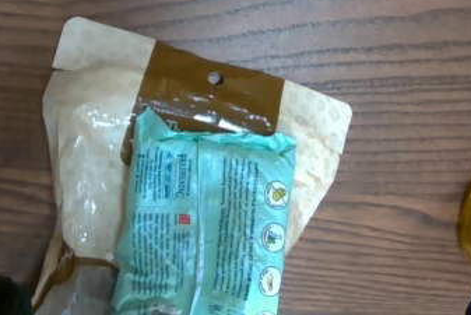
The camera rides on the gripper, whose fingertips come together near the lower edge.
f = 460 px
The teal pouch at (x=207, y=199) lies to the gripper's left.
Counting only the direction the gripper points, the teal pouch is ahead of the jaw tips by 4 in.
